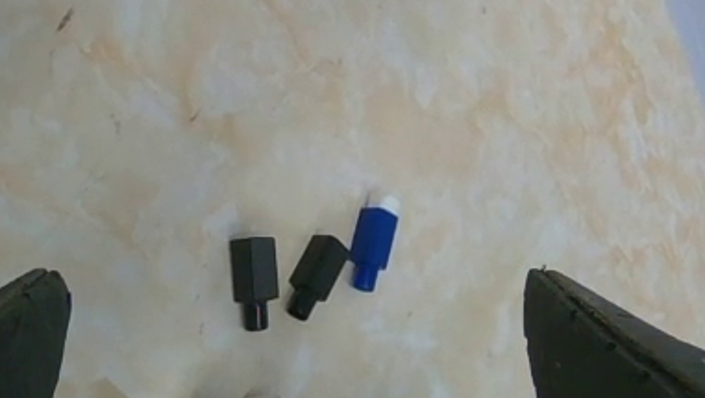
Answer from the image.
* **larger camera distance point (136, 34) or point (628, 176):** Point (628, 176)
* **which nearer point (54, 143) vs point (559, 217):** Point (54, 143)
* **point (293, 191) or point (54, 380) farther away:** Point (293, 191)
